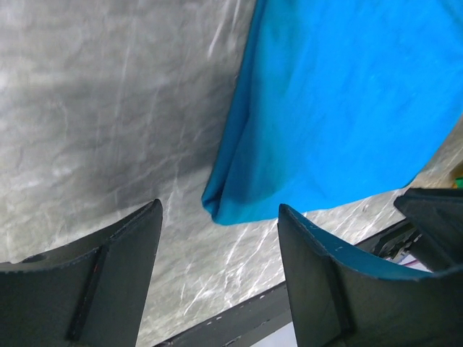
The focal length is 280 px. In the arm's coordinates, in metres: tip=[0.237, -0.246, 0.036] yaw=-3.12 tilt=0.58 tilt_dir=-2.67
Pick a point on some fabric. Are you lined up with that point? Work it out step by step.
Fabric: at (349, 92)
Spot straight below the gripper: (198, 182)
Offset right in the image ≈ 0.094 m
Offset up in the image ≈ 0.043 m
Image right, in the arm's axes = (cos(yaw), sin(yaw)) = (cos(-3.12), sin(-3.12)) = (-1.000, -0.022)
Image up, in the arm's axes = (-sin(yaw), cos(yaw)) = (0.022, -1.000)
Move = offset right × image right + offset up × image up = 0.094 × (-1.000, -0.022) + 0.043 × (0.022, -1.000) = (-0.093, -0.045) m
New position = tip + move = (0.237, -0.246) + (-0.093, -0.045) = (0.144, -0.291) m
Distance to move = √((-0.093)² + (-0.045)²) = 0.103 m
Lined up (within 0.02 m)? 0.103 ≥ 0.02, so no
